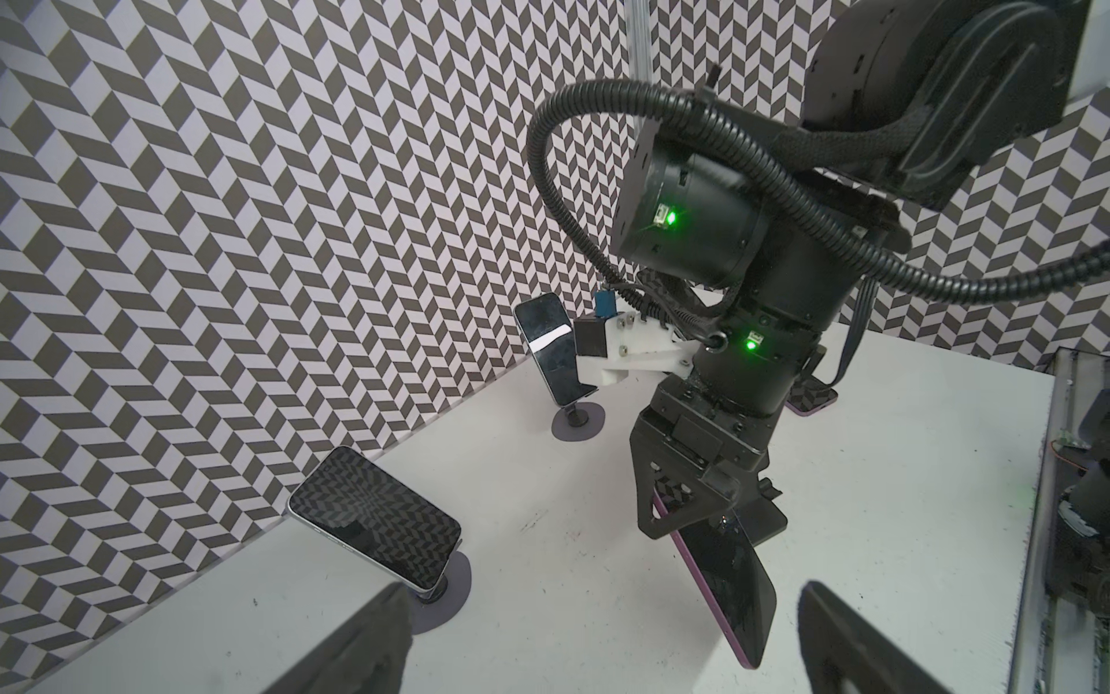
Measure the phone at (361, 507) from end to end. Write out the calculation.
True size ~ 14.7 cm
Edges: (310, 474), (447, 563)
Size in the image = sqrt((447 - 310)**2 + (563 - 474)**2) = 163 px
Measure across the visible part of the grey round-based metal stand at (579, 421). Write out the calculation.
True size ~ 7.9 cm
Edges: (552, 421), (603, 421)
Size in the image = 603 - 552 = 51 px
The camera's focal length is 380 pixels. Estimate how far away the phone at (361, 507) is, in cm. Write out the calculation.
Depth = focal length * true size / size in the image = 380 * 14.7 / 163 = 34.3 cm
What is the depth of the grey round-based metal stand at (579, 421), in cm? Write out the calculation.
Depth = focal length * true size / size in the image = 380 * 7.9 / 51 = 58.9 cm
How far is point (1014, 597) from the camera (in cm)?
34.0
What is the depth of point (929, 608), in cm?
34.4
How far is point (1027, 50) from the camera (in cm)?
12.8
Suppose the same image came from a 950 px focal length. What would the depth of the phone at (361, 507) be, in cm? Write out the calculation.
Depth = focal length * true size / size in the image = 950 * 14.7 / 163 = 85.7 cm
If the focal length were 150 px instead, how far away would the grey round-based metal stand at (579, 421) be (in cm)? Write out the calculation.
Depth = focal length * true size / size in the image = 150 * 7.9 / 51 = 23.2 cm
